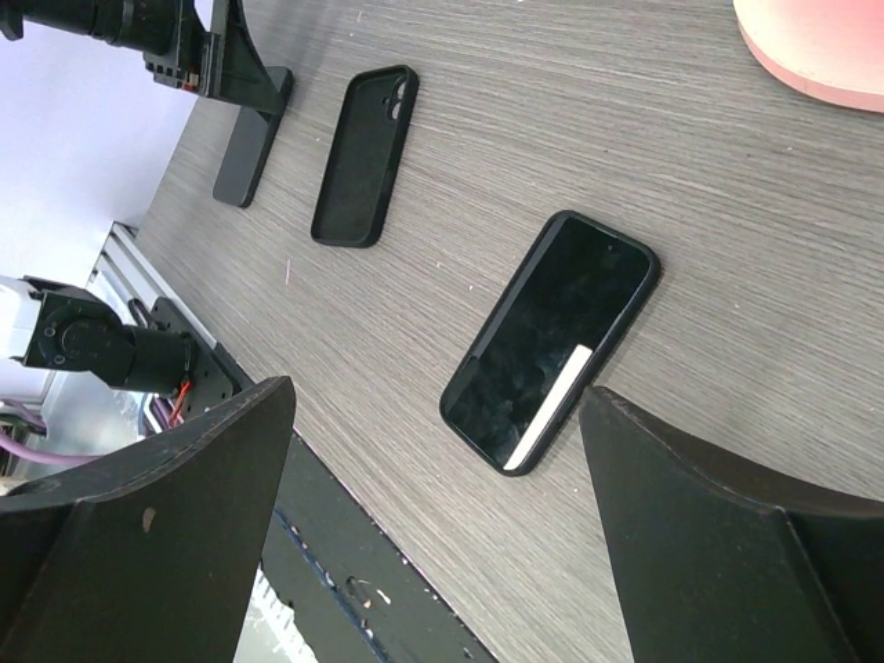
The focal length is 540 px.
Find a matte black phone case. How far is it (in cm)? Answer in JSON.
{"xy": [369, 137], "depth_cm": 44.6}
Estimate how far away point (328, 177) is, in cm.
46.5
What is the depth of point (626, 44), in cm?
32.6
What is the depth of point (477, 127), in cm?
38.4
